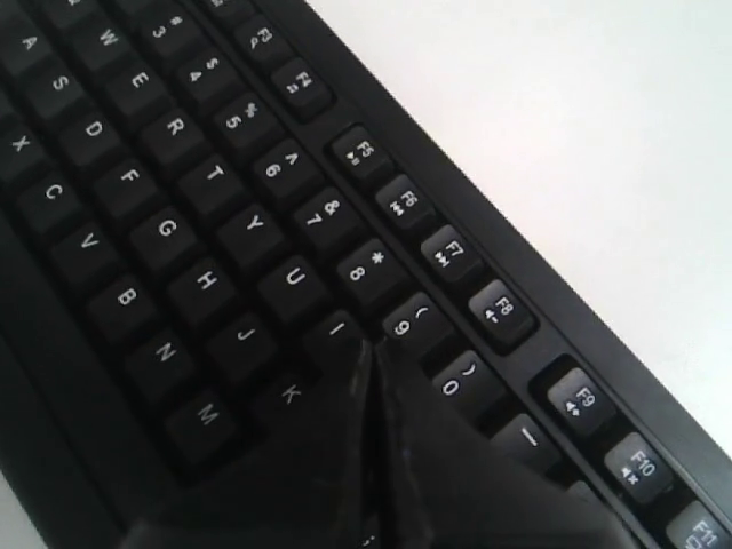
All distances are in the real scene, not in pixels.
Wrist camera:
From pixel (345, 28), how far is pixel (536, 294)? Somewhere around 110 mm.
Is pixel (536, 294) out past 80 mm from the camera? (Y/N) Y
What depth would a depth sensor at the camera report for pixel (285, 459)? Looks like 69 mm.
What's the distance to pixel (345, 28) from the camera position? 192 mm, roughly.
